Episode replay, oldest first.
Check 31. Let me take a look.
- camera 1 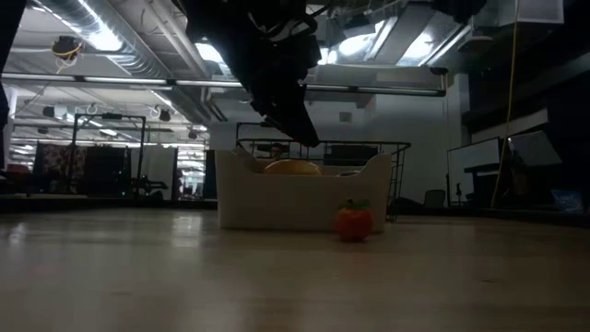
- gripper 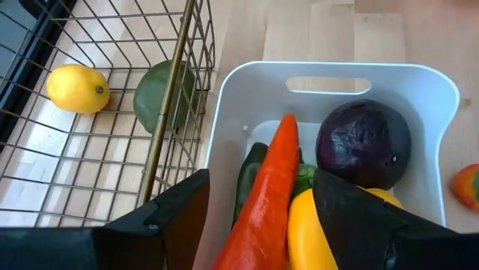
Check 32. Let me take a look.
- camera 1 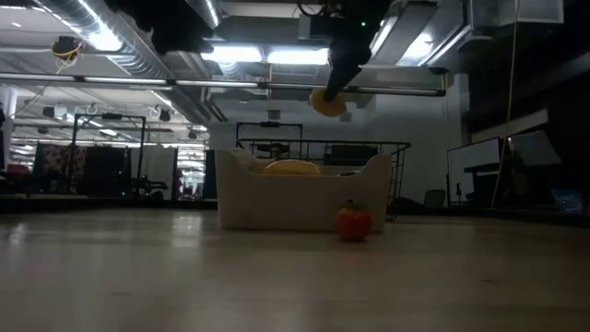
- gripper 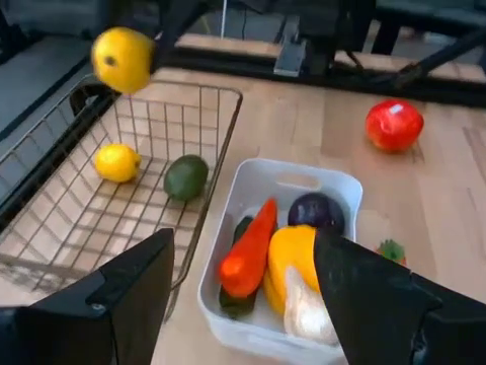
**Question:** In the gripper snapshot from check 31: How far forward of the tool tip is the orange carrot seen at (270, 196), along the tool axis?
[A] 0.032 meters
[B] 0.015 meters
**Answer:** A

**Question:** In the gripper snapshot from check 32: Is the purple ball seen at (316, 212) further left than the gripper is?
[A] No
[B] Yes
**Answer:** A

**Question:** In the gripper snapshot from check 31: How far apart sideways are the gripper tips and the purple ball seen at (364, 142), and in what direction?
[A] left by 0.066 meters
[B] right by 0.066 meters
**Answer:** B

